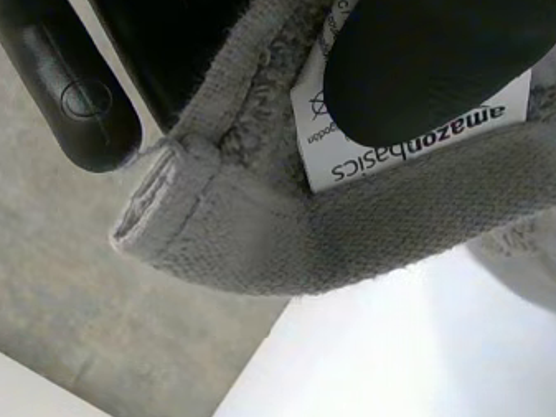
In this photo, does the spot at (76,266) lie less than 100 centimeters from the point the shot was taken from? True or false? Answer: True
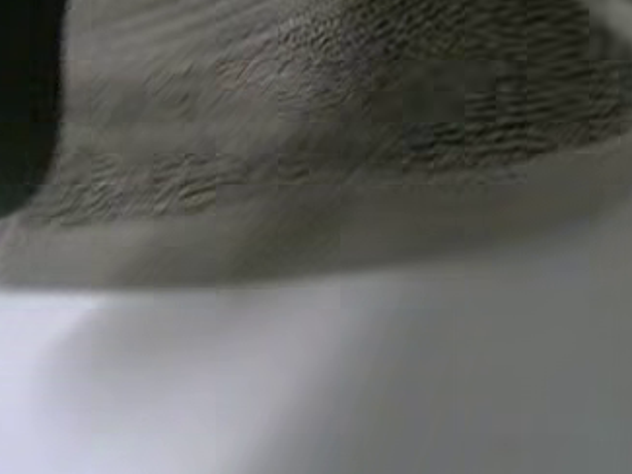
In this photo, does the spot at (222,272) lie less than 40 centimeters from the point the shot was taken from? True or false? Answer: True
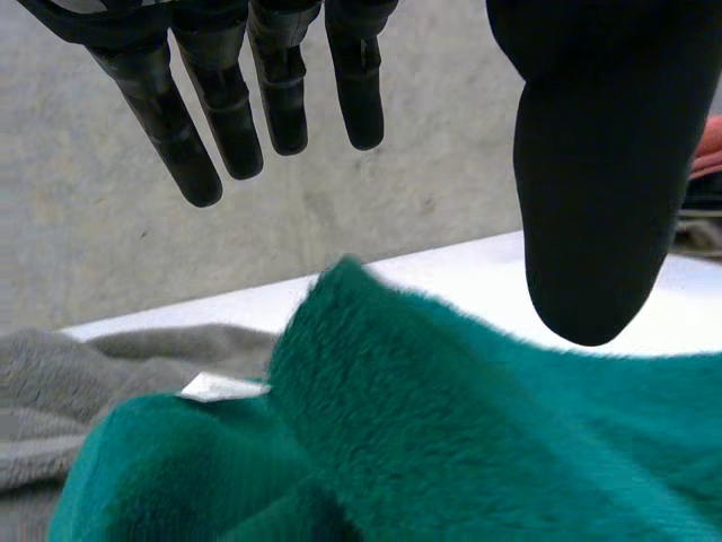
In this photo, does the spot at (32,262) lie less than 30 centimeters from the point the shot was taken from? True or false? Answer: False
